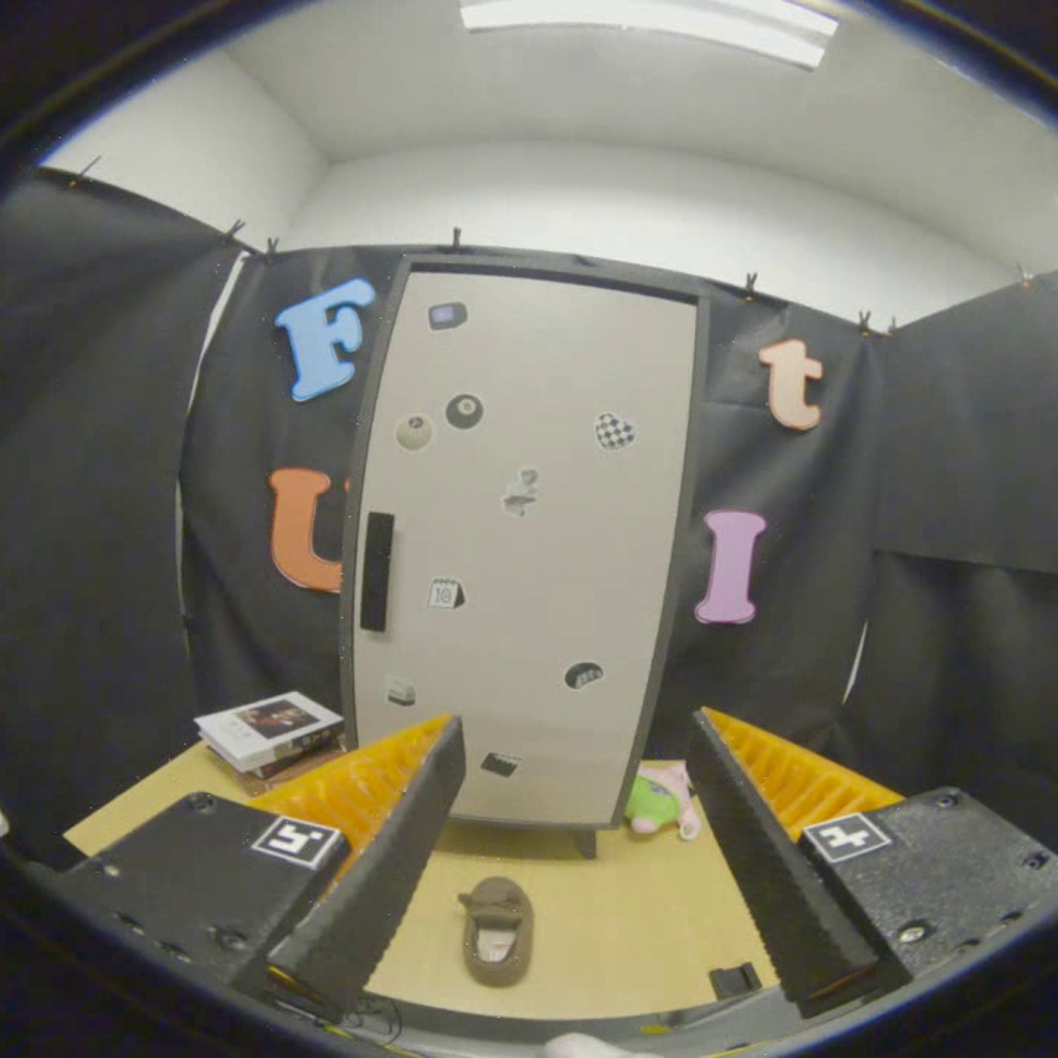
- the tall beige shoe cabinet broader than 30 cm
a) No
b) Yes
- b
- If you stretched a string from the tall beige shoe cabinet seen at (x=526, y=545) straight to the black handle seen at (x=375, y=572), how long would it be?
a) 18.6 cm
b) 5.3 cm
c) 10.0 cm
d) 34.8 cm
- a
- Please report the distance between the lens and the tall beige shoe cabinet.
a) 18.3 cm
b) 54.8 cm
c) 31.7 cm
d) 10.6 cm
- b
